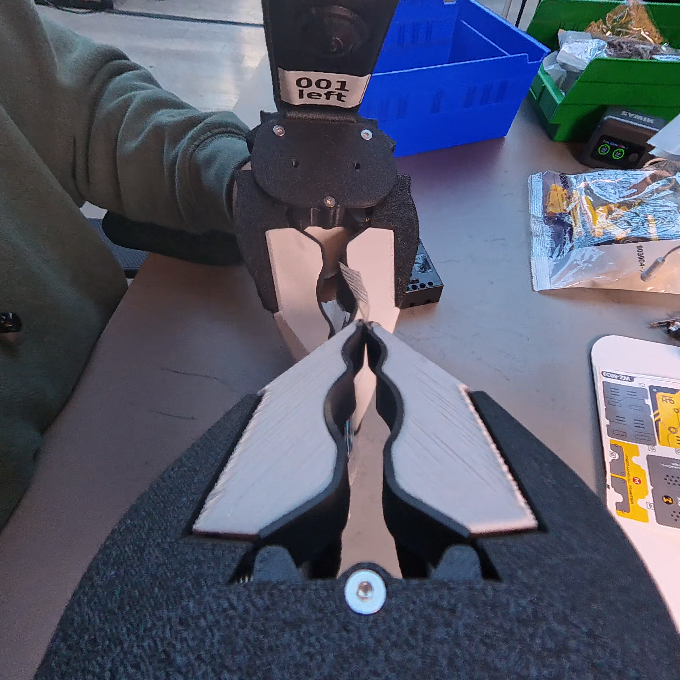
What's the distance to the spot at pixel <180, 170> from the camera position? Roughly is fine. 0.31 metres.
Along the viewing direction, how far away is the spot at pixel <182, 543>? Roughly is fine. 0.06 metres.
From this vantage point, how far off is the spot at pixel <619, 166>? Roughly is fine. 0.45 metres.
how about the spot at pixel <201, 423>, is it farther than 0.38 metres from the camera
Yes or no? No.
